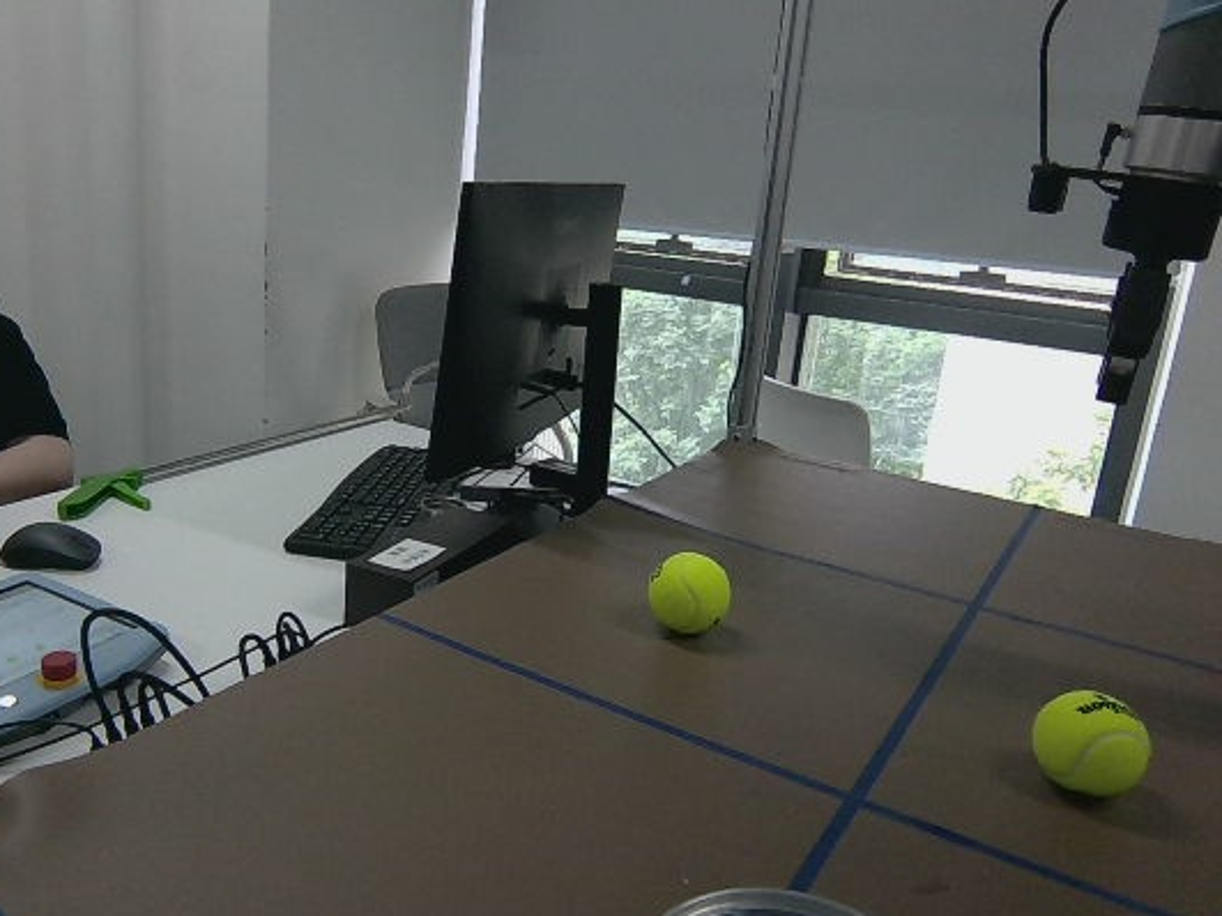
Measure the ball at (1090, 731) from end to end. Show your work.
Actual size ≈ 6.6 cm
Edge pixels: (1090, 689), (1090, 792)
Size in pixels = 792 − 689 = 103 px
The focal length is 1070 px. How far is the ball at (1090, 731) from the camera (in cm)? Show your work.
Distance = focal length × actual size / size in pixels = 1070 × 6.6 / 103 = 68.6 cm
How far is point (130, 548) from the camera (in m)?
1.257
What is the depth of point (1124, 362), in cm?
74.5
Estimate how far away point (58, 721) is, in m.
0.806
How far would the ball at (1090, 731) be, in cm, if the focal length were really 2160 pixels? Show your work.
Distance = focal length × actual size / size in pixels = 2160 × 6.6 / 103 = 138.4 cm
